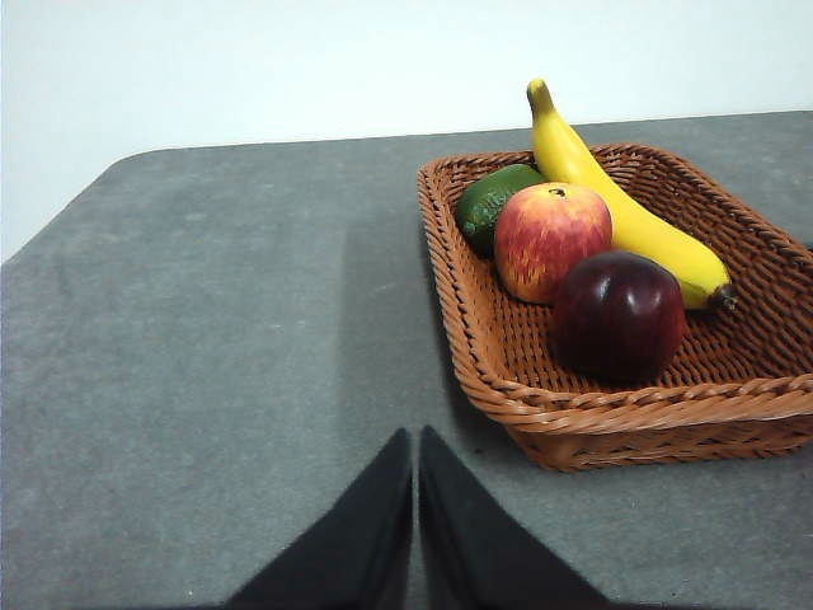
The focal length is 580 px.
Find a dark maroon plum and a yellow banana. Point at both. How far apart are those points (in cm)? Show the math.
Dark maroon plum: pixel (619, 314), depth ~ 26.8 cm
Yellow banana: pixel (624, 203), depth ~ 37.7 cm
Gap in the image plane ~ 8.2 cm
Depth gap = 37.7 - 26.8 = 10.9 cm
Distance = sqrt(gap in the image plane**2 + depth gap**2) = sqrt(8.2**2 + 10.9**2) = 13.6 cm
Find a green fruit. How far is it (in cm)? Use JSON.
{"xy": [494, 203], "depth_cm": 38.5}
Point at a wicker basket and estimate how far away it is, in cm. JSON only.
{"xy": [596, 399], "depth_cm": 21.1}
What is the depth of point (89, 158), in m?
0.686
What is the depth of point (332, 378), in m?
0.323
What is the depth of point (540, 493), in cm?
25.3
